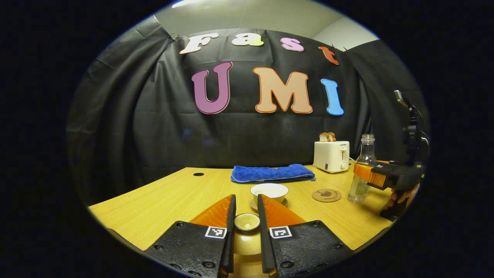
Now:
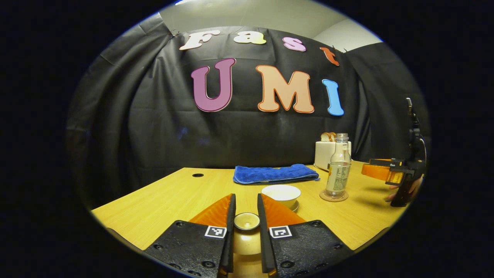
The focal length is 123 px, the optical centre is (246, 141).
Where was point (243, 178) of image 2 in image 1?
[240, 177]
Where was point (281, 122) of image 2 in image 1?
[279, 123]
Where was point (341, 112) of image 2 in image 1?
[341, 111]
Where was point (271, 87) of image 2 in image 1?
[269, 89]
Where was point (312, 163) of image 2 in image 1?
[311, 163]
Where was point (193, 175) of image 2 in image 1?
[194, 174]
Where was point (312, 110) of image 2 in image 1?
[310, 110]
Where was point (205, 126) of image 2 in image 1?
[206, 127]
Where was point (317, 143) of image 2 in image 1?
[316, 143]
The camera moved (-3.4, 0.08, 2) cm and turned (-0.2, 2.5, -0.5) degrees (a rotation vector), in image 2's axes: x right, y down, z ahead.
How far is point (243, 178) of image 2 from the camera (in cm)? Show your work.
In image 1: (240, 177)
Lens distortion: too large to triangulate
Depth by eye: about 42.5 cm
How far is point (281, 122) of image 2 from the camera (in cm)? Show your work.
In image 1: (279, 123)
Lens distortion: small
Corrected for the turn = (279, 123) rotated by (0.2, -2.5, 0.5) degrees = (273, 123)
Disparity in x = 273 - 281 = -8 px, too small to triangulate
Depth by eye: about 60.9 cm
